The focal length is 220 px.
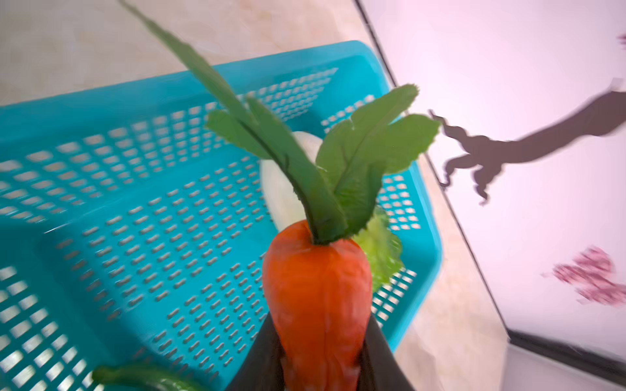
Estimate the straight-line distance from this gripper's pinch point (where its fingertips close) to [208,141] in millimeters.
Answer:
166

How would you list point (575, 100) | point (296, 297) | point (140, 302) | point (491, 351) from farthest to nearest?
point (491, 351)
point (575, 100)
point (140, 302)
point (296, 297)

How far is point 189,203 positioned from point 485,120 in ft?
1.647

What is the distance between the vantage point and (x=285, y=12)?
0.298 m

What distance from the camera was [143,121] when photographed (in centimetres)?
12.5

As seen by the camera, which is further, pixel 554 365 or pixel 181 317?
pixel 554 365

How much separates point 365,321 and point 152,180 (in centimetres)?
20.8

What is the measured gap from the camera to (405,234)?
0.946 ft

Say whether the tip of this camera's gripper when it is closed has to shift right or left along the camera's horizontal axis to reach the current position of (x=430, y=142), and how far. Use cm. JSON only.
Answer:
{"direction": "right", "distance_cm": 4.3}

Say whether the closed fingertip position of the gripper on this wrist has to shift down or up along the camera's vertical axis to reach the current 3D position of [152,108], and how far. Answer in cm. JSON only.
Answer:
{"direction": "up", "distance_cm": 9.1}

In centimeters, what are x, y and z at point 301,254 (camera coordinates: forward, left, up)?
(6.8, 0.5, -2.0)

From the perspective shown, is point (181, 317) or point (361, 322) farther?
point (181, 317)

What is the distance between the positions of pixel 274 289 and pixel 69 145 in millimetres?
127

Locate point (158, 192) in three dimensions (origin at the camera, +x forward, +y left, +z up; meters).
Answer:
(0.197, 0.143, -0.005)

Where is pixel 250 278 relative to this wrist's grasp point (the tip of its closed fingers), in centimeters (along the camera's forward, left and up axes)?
(14.4, 7.0, -4.4)

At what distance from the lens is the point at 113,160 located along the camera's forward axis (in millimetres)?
140

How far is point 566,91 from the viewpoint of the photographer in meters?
0.329

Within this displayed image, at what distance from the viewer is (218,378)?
0.212 metres

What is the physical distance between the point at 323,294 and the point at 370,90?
230 millimetres

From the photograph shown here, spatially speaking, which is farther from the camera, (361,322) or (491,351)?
(491,351)

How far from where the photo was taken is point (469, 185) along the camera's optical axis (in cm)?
50.6

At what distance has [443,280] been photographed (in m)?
0.470

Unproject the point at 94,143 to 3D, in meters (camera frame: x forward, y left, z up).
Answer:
(0.117, 0.120, 0.021)

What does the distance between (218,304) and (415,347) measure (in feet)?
1.196

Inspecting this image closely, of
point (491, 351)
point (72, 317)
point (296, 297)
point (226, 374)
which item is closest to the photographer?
point (296, 297)

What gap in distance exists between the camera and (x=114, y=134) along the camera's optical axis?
4.78 inches

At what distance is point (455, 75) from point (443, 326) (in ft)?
1.518
